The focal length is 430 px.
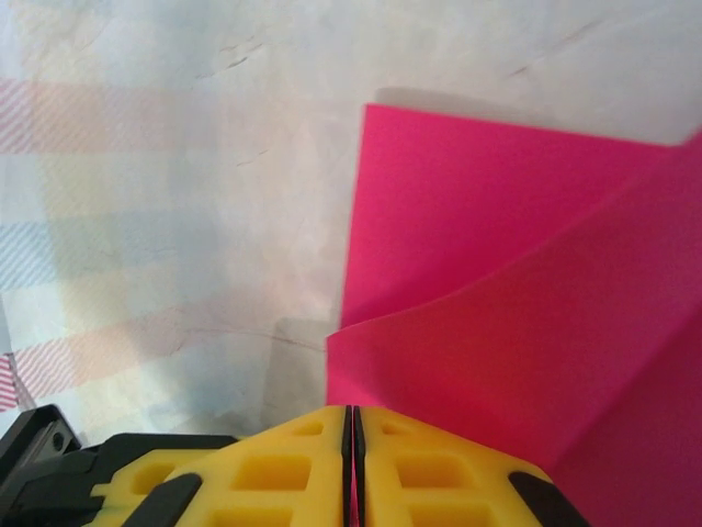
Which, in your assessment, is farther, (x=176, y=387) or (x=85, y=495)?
(x=176, y=387)

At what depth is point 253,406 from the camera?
150mm

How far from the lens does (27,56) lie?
0.25 metres

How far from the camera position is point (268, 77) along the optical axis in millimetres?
111

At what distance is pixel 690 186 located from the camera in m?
0.06

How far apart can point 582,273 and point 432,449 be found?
0.04m

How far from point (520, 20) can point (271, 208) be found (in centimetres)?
7.6

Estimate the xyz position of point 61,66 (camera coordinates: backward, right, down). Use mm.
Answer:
(-215, -143, -100)

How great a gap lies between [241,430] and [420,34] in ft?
0.47

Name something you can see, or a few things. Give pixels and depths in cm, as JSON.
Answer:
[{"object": "table", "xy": [219, 165], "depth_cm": 13.5}]

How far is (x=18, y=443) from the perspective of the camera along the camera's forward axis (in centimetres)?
13.2

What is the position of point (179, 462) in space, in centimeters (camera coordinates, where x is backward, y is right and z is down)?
(-12.1, -4.7, 5.6)

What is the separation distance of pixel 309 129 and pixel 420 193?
35mm

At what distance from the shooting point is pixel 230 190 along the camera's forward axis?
133 millimetres

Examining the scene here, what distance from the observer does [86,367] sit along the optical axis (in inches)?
11.94

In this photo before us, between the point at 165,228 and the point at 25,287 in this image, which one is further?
the point at 25,287

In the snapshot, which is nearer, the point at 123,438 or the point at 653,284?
the point at 653,284

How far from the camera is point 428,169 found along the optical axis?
8.4cm
